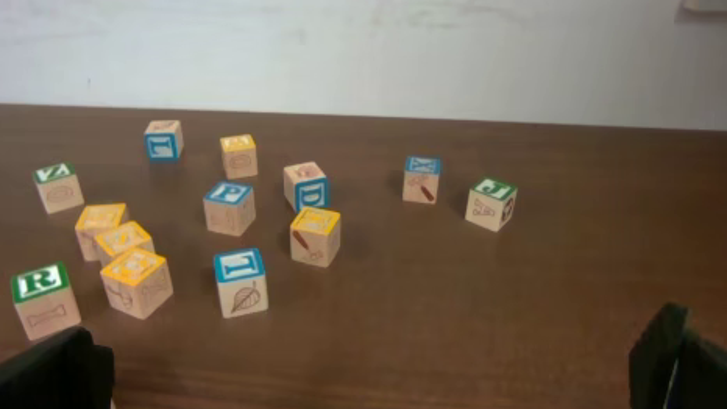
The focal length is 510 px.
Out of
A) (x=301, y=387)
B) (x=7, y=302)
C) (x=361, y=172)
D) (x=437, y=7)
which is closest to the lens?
(x=301, y=387)

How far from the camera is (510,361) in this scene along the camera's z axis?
31.6 centimetres

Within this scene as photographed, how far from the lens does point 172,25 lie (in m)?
0.569

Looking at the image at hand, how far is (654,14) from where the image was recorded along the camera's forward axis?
55.3 centimetres

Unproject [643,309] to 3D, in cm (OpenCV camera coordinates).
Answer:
(19.3, 7.2, 36.0)

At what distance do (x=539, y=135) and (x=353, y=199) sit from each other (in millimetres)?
265

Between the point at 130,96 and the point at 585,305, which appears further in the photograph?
the point at 130,96

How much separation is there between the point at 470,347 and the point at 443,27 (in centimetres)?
37.8

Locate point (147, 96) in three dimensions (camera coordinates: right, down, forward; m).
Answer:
(-0.272, -0.137, 0.619)

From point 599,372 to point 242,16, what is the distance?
48.9cm

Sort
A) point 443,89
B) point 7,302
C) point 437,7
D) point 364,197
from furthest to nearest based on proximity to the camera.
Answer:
point 443,89, point 437,7, point 364,197, point 7,302

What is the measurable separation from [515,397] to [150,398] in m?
0.204

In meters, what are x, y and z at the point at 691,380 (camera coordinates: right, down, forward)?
(0.051, 0.027, 0.081)

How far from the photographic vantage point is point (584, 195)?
487 millimetres

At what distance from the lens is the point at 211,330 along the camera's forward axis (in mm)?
326

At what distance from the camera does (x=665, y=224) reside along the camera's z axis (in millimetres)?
452

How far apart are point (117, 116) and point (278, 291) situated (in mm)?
386

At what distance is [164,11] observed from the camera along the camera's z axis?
560 millimetres

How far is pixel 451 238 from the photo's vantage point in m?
0.421

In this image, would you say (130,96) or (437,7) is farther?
(130,96)

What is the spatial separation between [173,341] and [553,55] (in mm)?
500

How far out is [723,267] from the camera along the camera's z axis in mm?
405
